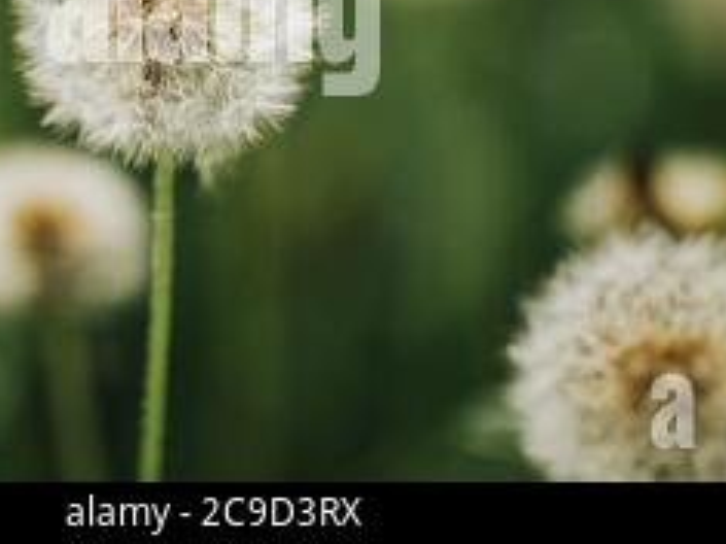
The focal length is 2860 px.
Query: Compute the depth of the green stem located at (159, 323) in camera coordinates. (Unit: meters) Digits only.
Result: 0.406
Query: Please give distance of the green stem located at (159, 323) from the dandelion seed located at (656, 338). (Unit: meters) Digits only.
Result: 0.074
Query: What's the depth of the dandelion seed located at (656, 338) in this frame in meters? Digits only.
Result: 0.419
Query: Can you tell how far the surface at (273, 32) is from the camera in meters? Digits only.
Result: 0.409
Query: How much distance separates the camera from the surface at (208, 375) in meters? Digits only.
Result: 0.504
Query: How much distance separates the camera from the surface at (344, 319) in meters? Digits only.
Result: 0.518
